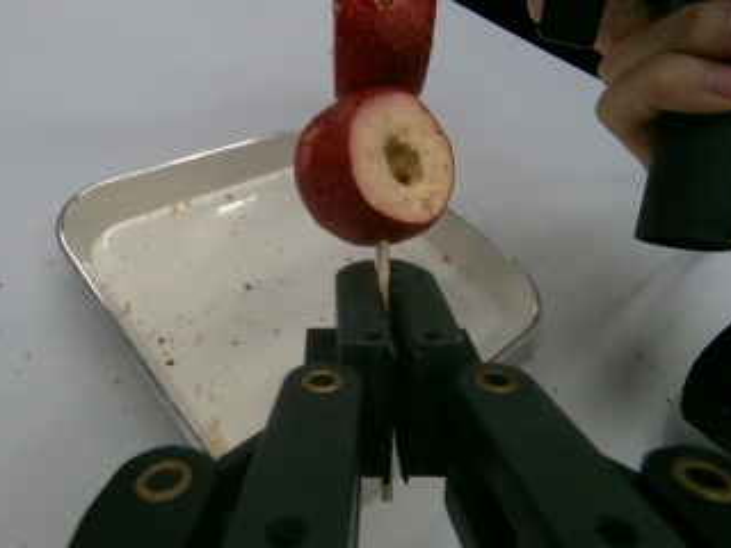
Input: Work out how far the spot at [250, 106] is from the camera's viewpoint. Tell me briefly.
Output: 29.4 cm.
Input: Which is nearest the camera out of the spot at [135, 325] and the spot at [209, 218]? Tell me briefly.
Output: The closer one is the spot at [135, 325].
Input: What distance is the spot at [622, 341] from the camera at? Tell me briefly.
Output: The depth is 22.8 cm.
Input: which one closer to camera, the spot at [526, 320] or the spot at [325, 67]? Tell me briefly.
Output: The spot at [526, 320] is nearer.
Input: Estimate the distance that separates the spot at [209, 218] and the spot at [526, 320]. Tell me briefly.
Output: About 14.0 cm, straight-line.
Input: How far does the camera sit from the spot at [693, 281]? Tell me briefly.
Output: It's roughly 27.3 cm from the lens.
